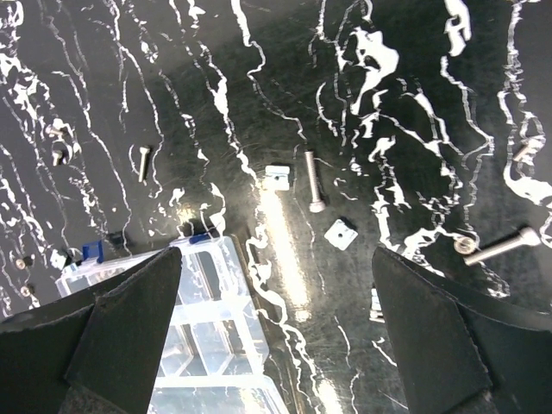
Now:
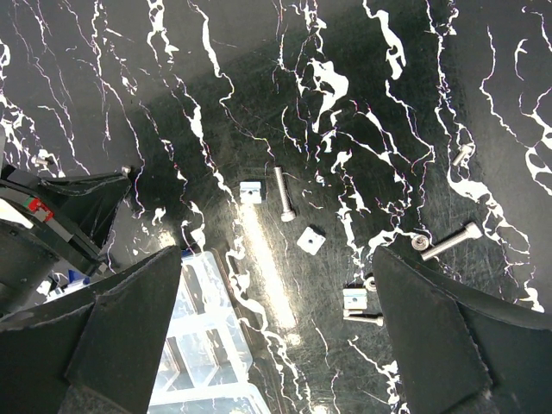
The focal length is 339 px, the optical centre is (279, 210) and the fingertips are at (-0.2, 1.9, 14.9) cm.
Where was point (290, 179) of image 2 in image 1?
[322, 166]
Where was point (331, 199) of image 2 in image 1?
[367, 190]
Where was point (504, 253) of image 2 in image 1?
out of view
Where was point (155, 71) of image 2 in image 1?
[178, 36]
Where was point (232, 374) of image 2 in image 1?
[247, 364]
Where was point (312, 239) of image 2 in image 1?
[342, 233]
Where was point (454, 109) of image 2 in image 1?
[525, 94]
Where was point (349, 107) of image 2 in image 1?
[396, 87]
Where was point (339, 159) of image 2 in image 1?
[379, 146]
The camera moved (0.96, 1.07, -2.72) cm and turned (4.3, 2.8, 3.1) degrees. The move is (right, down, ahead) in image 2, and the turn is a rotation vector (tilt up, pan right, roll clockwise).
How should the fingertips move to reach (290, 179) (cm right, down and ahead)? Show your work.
Same point in image 1: (322, 166)
Lens distortion: small
Corrected for the turn = (322, 166) rotated by (-4.3, -2.8, -3.1) degrees = (303, 190)
Shift in x = 303 - 290 = 13 px
Pixels from centre = 303 - 279 = 24 px
Depth = (focal length × move right - pixels from centre × move ahead) / shift = (339 × 0.96 - 24 × (-2.72)) / 13 = (325.44 - (-65.28)) / 13 = 390.72 / 13 = 30.1 cm
Right of the camera = (x - centre x) × depth / focal length = (290 - 279) × 30.1 / 339 = 1.0 cm
Down from the camera = (y - centre y) × depth / focal length = (179 - 210) × 30.1 / 339 = -2.8 cm
Offset = (right, down, depth) - fingertips = (1.0, -2.8, 30.1) - (-0.2, 1.9, 14.9) = (1.2, -4.7, 15.2) cm
Between the fingers? no
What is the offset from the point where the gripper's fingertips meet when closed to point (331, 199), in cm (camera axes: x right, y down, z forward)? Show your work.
Same point in image 1: (367, 190)
Lens distortion: small
Corrected for the turn = (367, 190) rotated by (-4.3, -2.8, -3.1) degrees = (349, 211)
Shift in x = 349 - 331 = 18 px
Pixels from centre = 349 - 279 = 70 px
Depth = (focal length × move right - pixels from centre × move ahead) / shift = (339 × 0.96 - 70 × (-2.72)) / 18 = (325.44 - (-190.4)) / 18 = 515.84 / 18 = 28.7 cm
Right of the camera = (x - centre x) × depth / focal length = (331 - 279) × 28.7 / 339 = 4.4 cm
Down from the camera = (y - centre y) × depth / focal length = (199 - 210) × 28.7 / 339 = -0.9 cm
Offset = (right, down, depth) - fingertips = (4.4, -0.9, 28.7) - (-0.2, 1.9, 14.9) = (4.6, -2.8, 13.8) cm
Between the fingers? no
